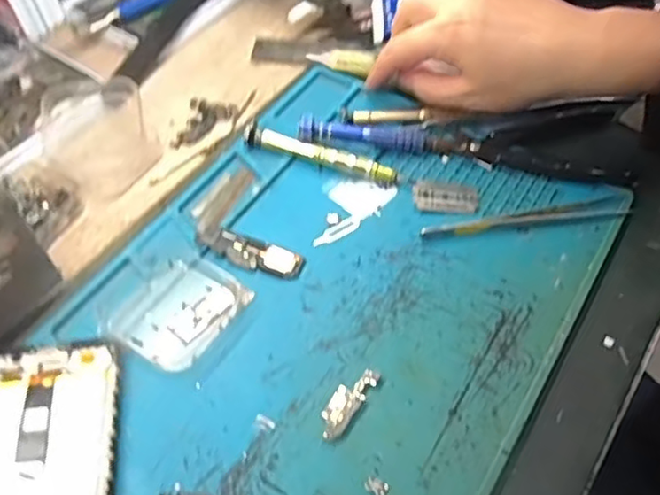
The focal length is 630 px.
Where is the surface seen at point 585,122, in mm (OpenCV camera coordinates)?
(180, -86, 435)

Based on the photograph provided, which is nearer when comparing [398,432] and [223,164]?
[398,432]

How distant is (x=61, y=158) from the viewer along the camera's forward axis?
0.437 m

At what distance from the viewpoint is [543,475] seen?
0.296 metres

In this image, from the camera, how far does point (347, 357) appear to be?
340 mm

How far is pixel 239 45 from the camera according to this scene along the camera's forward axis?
1.725 feet

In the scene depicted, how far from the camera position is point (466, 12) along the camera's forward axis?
383 millimetres

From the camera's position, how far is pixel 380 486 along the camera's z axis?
29.3 cm

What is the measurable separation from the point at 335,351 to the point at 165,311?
9.9cm

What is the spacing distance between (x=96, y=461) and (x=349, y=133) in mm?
250

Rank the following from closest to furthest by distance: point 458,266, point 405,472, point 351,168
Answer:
point 405,472
point 458,266
point 351,168

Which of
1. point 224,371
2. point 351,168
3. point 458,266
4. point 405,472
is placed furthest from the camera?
point 351,168

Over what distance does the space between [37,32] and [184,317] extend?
0.299 metres

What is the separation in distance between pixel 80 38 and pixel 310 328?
12.46 inches

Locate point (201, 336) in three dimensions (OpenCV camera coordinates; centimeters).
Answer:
(-6.9, 5.0, 35.1)

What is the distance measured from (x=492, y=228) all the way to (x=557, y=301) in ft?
0.205

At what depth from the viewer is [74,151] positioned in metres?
0.442

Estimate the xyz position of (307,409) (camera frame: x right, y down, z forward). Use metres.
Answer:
(-0.010, 0.085, 0.323)

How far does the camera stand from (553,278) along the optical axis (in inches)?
14.29

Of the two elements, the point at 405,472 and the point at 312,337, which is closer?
the point at 405,472

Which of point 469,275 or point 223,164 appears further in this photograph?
point 223,164

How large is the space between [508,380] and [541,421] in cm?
2.7

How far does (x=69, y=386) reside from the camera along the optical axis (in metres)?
0.326
